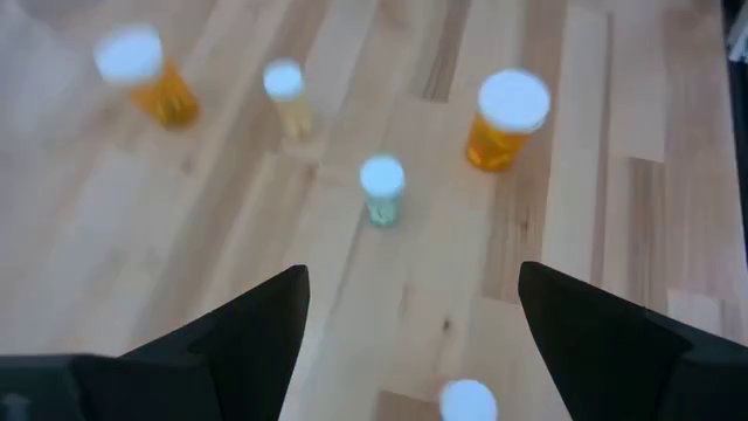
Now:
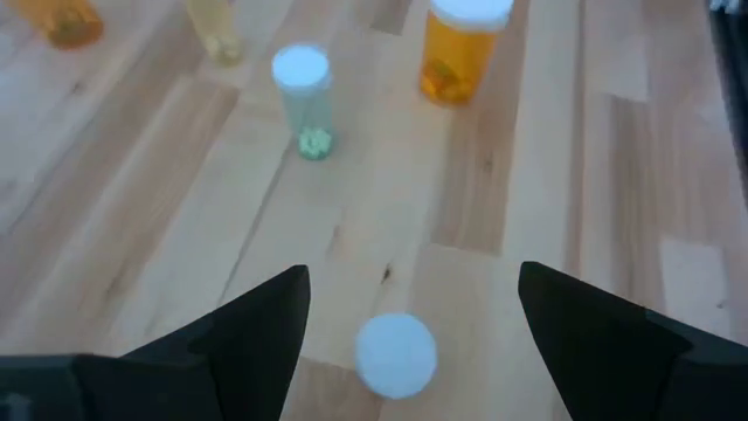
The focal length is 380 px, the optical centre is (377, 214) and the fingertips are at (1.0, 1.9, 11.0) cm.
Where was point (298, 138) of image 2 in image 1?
[369, 209]
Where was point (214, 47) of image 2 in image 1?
[294, 130]
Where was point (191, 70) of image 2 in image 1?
[274, 147]
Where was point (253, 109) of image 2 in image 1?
[329, 180]
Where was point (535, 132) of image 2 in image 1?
[565, 194]
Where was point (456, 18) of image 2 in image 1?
[500, 122]
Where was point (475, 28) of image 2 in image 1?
[515, 131]
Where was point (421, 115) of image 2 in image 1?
[468, 181]
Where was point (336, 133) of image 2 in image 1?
[400, 202]
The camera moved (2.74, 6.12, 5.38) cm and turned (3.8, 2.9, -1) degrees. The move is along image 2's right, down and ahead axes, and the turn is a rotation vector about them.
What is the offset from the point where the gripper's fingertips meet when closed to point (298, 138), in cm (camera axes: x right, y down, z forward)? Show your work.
Match in image 1: (369, 209)
Lens distortion: small
Corrected for the turn = (369, 209) rotated by (-3.8, -2.9, 1) degrees = (350, 234)
Parallax in y = 234 − 138 = 96 px
Pixels from centre = 234 − 214 = 20 px
Depth = (focal length × move down − pixels from centre × move ahead) ÷ parallax = (380 × 6.12 − 20 × 5.38) ÷ 96 = (2325.6 − 107.6) ÷ 96 = 2218 ÷ 96 = 23.1 cm
Right of the camera = (x − centre x) × depth ÷ focal length = (298 − 377) × 23.1 ÷ 380 = -4.8 cm
Down from the camera = (y − centre y) × depth ÷ focal length = (138 − 214) × 23.1 ÷ 380 = -4.6 cm
From the fingertips = (right, down, depth) − fingertips = (-4.8, -4.6, 23.1) − (1.0, 1.9, 11.0) = (-5.8, -6.5, 12.1) cm
Between the fingers? no
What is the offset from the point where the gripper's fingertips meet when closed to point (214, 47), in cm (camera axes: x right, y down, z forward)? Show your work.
Match in image 1: (294, 130)
Lens distortion: small
Corrected for the turn = (294, 130) rotated by (-3.8, -2.9, 1) degrees = (276, 154)
Parallax in y = 154 − 47 = 107 px
Pixels from centre = 154 − 214 = -60 px
Depth = (focal length × move down − pixels from centre × move ahead) ÷ parallax = (380 × 6.12 − (-60) × 5.38) ÷ 107 = (2325.6 − (-322.8)) ÷ 107 = 2648.4 ÷ 107 = 24.8 cm
Right of the camera ≈ -10.8 cm
Down from the camera ≈ -11.0 cm
From the fingertips = (right, down, depth) − fingertips = (-10.8, -11.0, 24.8) − (1.0, 1.9, 11.0) = (-11.8, -12.9, 13.8) cm
Between the fingers? no
